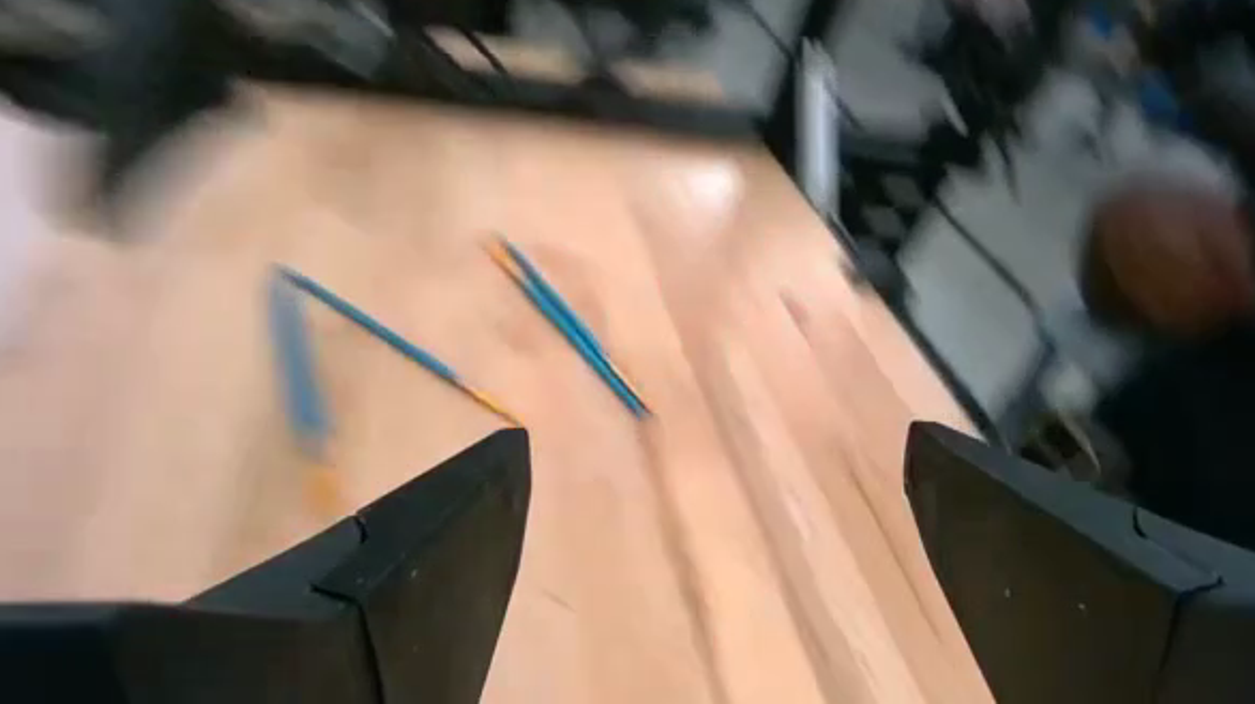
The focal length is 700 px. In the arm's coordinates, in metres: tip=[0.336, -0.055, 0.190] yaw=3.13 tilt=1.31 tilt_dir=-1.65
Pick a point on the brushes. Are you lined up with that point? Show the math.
Brushes: at (570, 324)
Going straight down, the gripper lands: below the picture
Offset right in the picture ≈ -0.019 m
Offset up in the picture ≈ 0.271 m
Picture right, in the arm's axes = (cos(yaw), sin(yaw)) = (cos(3.13), sin(3.13)) = (-1.000, 0.012)
Picture up, in the arm's axes = (-sin(yaw), cos(yaw)) = (-0.012, -1.000)
Move = offset right × picture right + offset up × picture up = -0.019 × (-1.000, 0.012) + 0.271 × (-0.012, -1.000) = (0.016, -0.271) m
New position = tip + move = (0.336, -0.055) + (0.016, -0.271) = (0.352, -0.326) m
Length of the move = √(0.016² + (-0.271)²) = 0.271 m
Lined up (within 0.02 m)? 0.271 ≥ 0.02, so no
